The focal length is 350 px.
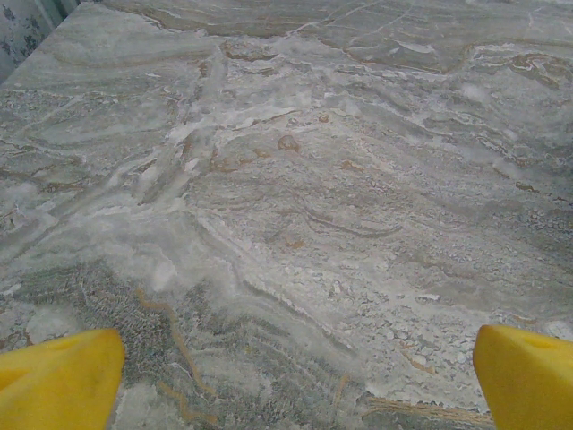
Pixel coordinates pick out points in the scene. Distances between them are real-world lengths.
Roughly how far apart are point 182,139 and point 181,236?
0.078m

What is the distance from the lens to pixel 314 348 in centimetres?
14.6

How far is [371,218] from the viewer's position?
18.5cm

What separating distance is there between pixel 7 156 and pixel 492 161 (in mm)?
305

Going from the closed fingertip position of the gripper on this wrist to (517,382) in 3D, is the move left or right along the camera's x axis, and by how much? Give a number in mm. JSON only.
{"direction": "right", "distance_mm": 48}

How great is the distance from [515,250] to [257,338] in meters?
0.131

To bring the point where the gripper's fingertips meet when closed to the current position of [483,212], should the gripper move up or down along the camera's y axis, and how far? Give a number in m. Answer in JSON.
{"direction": "up", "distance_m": 0.036}

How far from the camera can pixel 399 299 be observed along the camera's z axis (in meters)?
0.158

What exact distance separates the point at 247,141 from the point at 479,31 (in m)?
0.233

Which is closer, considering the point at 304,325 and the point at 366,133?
the point at 304,325

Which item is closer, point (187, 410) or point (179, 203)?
point (187, 410)

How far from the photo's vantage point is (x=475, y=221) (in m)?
0.182

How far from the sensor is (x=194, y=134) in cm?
23.1

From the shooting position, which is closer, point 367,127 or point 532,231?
point 532,231

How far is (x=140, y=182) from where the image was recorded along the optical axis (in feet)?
0.681

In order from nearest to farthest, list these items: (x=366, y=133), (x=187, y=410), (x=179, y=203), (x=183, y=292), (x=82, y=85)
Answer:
(x=187, y=410) < (x=183, y=292) < (x=179, y=203) < (x=366, y=133) < (x=82, y=85)

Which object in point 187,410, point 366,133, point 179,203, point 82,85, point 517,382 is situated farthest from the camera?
point 82,85

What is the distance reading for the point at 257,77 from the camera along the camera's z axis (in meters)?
0.270

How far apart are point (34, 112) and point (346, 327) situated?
0.872ft

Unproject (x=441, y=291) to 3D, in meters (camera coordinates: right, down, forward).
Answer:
(0.069, 0.035, 0.159)

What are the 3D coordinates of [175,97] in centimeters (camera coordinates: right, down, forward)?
(-8.5, -8.7, 25.9)

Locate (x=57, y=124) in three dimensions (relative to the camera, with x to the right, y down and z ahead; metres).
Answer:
(-0.164, -0.064, 0.244)

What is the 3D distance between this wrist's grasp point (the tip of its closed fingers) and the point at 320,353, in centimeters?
5.7

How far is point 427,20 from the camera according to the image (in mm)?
317

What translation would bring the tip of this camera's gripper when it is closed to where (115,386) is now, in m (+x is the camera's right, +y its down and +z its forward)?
(-0.047, 0.010, -0.002)

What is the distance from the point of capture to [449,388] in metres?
0.135

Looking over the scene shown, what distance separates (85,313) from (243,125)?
0.144 m
